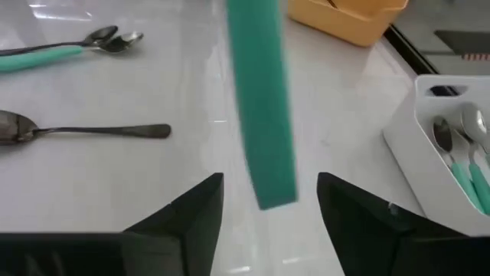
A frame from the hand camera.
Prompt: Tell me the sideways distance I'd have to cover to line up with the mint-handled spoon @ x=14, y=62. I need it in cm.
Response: left 29.7 cm

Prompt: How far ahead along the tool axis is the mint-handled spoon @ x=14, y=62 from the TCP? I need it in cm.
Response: about 22.2 cm

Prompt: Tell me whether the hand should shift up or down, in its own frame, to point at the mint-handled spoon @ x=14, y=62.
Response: up

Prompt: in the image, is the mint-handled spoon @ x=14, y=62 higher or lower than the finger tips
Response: higher

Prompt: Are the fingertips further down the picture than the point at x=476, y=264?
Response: no

